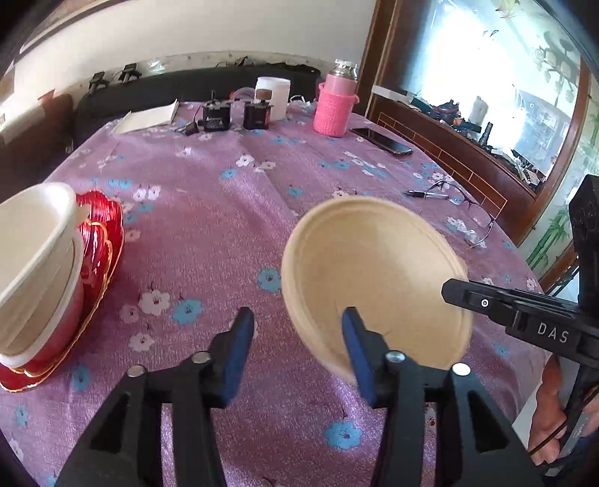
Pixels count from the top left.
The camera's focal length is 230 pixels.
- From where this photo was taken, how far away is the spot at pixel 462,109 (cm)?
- 85.1 cm
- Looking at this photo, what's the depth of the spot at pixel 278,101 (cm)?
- 46.7 cm
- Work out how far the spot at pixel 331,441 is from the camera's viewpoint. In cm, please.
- 10.3 cm
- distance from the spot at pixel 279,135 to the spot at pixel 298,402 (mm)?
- 436 mm
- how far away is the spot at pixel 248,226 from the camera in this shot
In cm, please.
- 22.4 cm
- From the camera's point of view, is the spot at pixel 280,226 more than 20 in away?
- no
